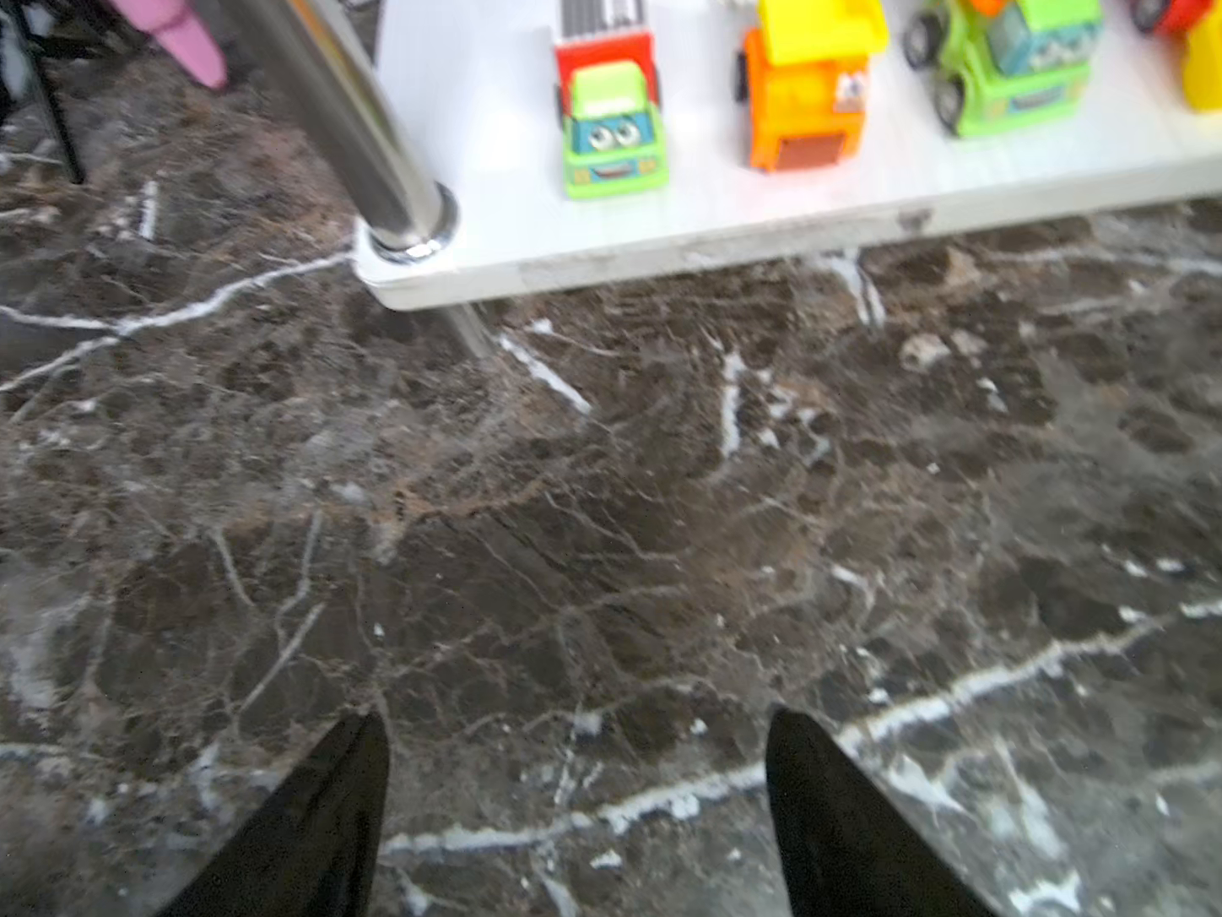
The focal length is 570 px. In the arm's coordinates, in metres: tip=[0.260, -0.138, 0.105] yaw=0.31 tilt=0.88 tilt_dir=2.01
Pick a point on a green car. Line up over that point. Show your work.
Green car: at (1013, 62)
Where the gripper would land: (621, 706)
Gap right in the picture ~ 0.110 m
Gap up in the picture ~ 0.139 m
Picture right, in the arm's axes = (cos(yaw), sin(yaw)) = (cos(0.31), sin(0.31)) = (0.952, 0.305)
Picture up, in the arm's axes = (-sin(yaw), cos(yaw)) = (-0.305, 0.952)
Move = gap right * picture right + gap up * picture up = 0.110 * (0.952, 0.305) + 0.139 * (-0.305, 0.952) = (0.062, 0.166) m
New position = tip + move = (0.260, -0.138) + (0.062, 0.166) = (0.322, 0.028) m
Length of the move = sqrt(0.062**2 + 0.166**2) = 0.177 m
Lined up before moving (within 0.02 m)? 0.177 >= 0.02, so no
